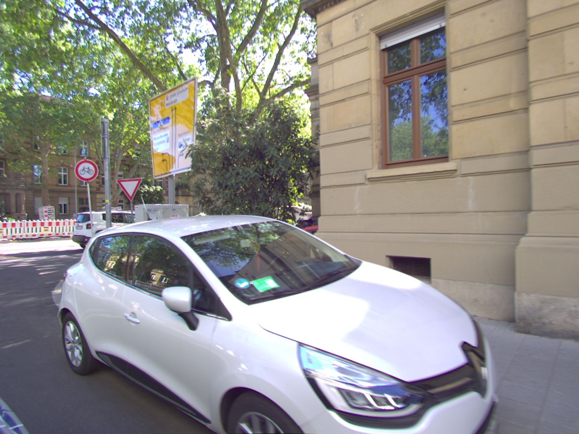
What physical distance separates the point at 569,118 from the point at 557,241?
1.21m

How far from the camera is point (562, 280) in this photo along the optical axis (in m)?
3.73

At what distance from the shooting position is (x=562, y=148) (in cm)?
384

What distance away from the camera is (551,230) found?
3.89m

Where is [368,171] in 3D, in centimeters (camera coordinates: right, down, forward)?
(120, -67, 559)

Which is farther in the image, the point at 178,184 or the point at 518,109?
the point at 178,184

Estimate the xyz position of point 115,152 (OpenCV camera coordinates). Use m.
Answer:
(-19.87, -7.19, 40.33)

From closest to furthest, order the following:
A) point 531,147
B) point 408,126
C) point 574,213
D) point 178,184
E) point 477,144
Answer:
point 574,213 < point 531,147 < point 477,144 < point 408,126 < point 178,184

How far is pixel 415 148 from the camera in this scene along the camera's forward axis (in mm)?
5387

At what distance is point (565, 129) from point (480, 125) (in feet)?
3.07

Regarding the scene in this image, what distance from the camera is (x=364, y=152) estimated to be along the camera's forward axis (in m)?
5.65

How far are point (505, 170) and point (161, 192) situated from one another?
51.3m

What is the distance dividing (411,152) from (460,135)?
0.82 m

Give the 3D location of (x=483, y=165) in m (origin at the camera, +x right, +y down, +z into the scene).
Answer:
(2.39, -0.62, 4.57)

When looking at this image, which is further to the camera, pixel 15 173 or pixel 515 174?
pixel 15 173

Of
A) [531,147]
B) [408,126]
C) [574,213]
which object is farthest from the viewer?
[408,126]

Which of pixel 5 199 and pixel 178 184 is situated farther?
pixel 178 184

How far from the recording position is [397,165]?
558 centimetres

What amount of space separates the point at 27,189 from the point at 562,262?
47643 mm

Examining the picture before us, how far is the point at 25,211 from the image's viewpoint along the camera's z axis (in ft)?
127

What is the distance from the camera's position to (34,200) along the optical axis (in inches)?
1589

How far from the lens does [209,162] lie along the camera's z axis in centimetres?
768

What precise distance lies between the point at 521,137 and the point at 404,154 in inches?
60.9
